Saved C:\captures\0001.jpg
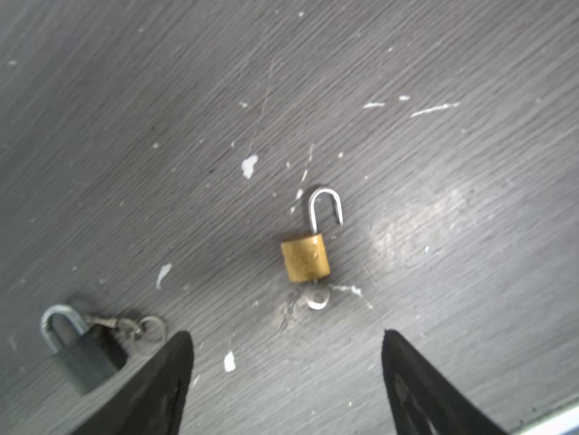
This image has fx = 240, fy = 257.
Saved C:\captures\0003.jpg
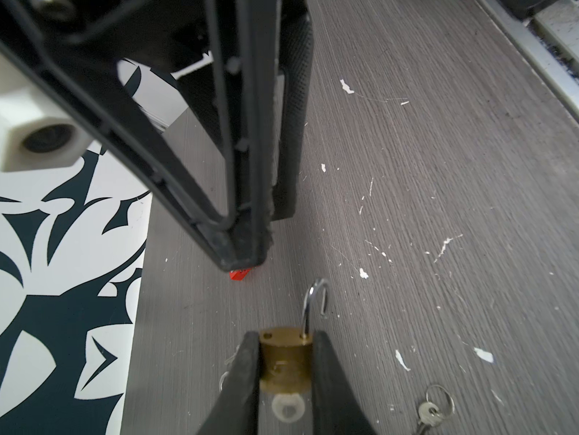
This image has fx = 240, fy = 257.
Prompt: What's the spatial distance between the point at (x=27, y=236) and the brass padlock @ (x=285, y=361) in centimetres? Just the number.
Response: 64.0

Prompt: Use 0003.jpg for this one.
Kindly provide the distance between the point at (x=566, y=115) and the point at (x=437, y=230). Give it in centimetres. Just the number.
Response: 12.4

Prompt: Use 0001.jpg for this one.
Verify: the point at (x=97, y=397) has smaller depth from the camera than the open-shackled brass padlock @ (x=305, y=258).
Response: No.

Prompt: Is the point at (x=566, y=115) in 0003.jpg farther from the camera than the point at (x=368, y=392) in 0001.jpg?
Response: Yes.

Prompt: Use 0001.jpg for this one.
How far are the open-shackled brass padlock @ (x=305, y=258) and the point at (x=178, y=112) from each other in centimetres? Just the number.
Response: 9.3

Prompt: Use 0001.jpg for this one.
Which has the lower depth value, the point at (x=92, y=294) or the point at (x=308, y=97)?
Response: point at (x=308, y=97)

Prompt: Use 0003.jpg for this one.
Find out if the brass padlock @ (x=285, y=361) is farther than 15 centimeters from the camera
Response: No.

